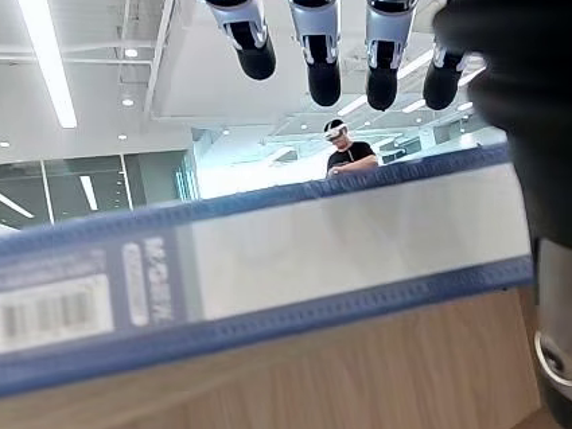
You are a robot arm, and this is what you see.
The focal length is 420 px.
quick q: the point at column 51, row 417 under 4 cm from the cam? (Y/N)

N

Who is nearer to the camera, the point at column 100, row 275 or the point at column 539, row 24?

point at column 539, row 24

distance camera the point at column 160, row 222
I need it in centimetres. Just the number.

9.7

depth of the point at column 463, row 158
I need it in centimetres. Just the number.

10.1

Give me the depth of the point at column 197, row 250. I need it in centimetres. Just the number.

9.6

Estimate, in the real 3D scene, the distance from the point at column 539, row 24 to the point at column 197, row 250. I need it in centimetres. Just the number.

7.7

